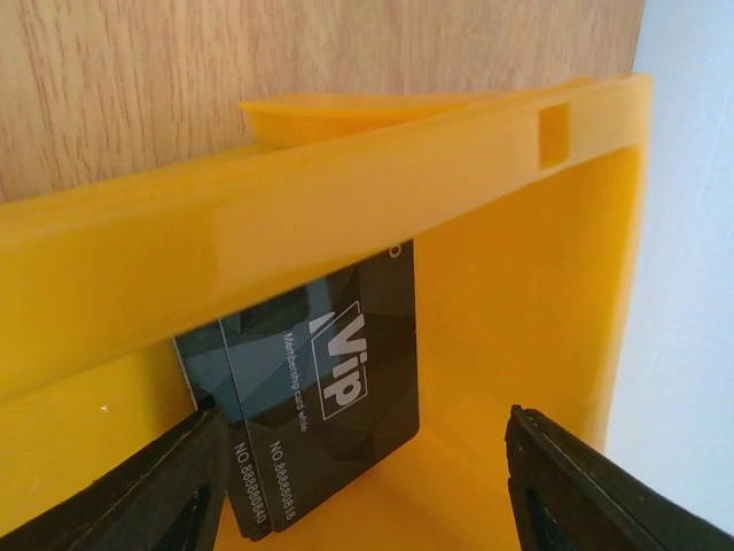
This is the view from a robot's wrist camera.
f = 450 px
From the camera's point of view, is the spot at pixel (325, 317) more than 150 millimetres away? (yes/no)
no
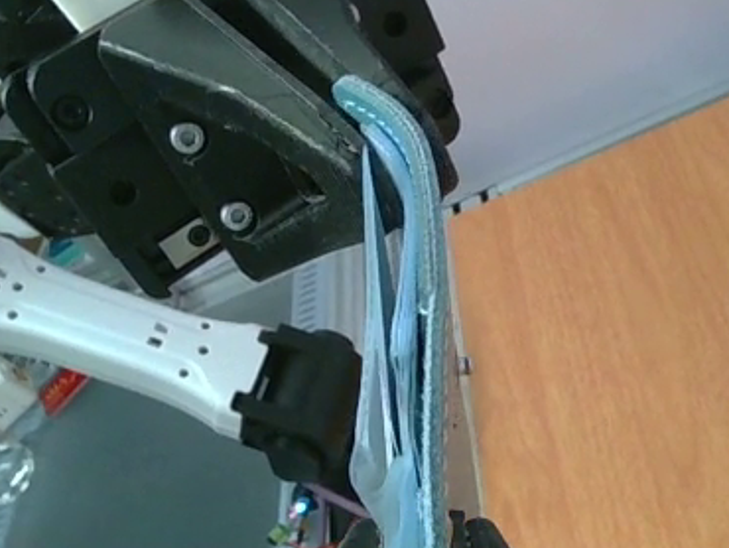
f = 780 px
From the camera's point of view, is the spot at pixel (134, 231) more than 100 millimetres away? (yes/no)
yes
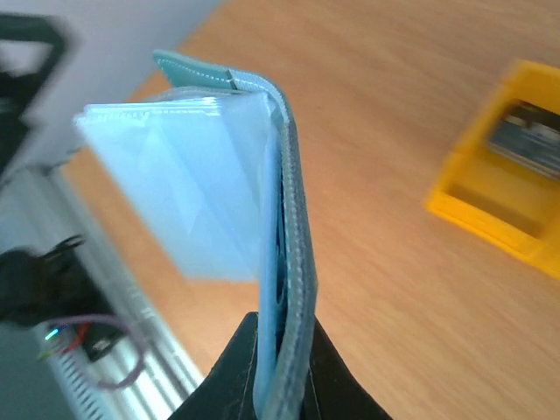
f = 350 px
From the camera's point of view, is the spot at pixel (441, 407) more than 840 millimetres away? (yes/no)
no
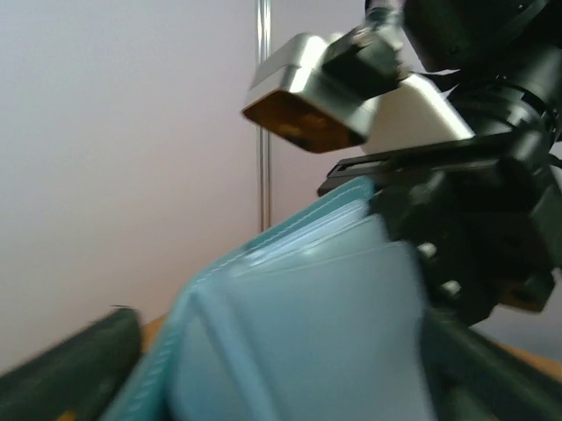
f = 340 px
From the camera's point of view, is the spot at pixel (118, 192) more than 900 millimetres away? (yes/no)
no
